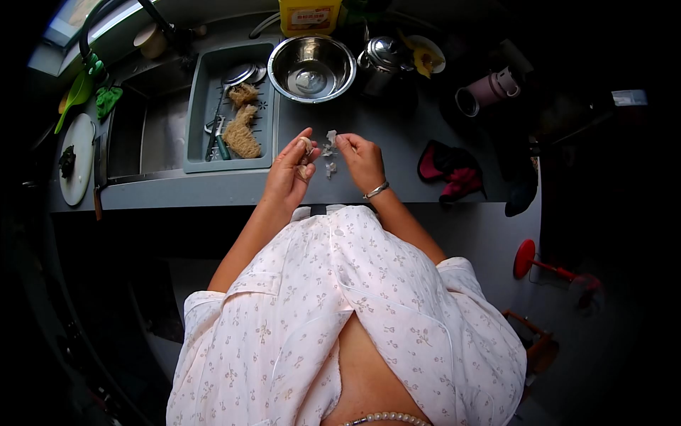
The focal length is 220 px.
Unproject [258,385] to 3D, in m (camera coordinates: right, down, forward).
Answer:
(-0.055, 0.135, 0.120)

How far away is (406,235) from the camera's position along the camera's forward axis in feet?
1.158

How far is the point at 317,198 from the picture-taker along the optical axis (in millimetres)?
545

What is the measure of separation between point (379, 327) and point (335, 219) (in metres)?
0.186

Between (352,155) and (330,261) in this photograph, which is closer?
(330,261)

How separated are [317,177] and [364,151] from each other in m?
0.189

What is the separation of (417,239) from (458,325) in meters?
0.197

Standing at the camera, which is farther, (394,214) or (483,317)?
(394,214)

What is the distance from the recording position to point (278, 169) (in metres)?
0.357

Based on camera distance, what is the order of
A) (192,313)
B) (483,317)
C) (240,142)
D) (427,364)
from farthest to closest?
(240,142) > (192,313) > (483,317) > (427,364)

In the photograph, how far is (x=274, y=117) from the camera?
1.628ft

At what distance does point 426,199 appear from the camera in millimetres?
558

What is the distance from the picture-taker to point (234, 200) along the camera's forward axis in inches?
19.63

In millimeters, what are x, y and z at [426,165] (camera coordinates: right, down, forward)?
(258, -120, 544)

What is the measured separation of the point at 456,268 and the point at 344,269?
20.2cm

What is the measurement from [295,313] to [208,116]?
62.7 cm

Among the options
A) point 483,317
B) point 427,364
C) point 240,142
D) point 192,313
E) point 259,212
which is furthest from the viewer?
point 240,142

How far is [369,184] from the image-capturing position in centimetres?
36.7

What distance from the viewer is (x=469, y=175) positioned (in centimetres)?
55.0

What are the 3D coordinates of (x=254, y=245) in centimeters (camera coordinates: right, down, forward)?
(-12.3, 5.8, 33.6)

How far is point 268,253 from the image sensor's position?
24.9cm

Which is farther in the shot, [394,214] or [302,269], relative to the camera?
[394,214]

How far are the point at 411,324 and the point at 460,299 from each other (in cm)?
13.7
